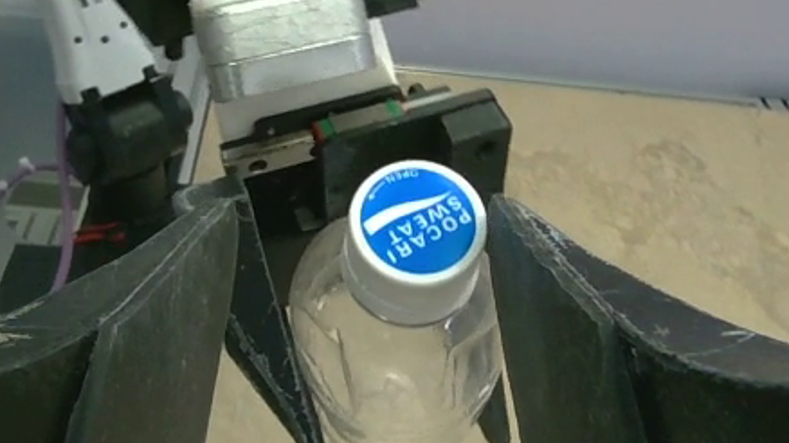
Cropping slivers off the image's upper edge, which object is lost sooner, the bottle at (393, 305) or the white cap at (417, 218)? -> The white cap.
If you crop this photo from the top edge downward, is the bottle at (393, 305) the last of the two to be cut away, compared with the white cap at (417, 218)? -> Yes.
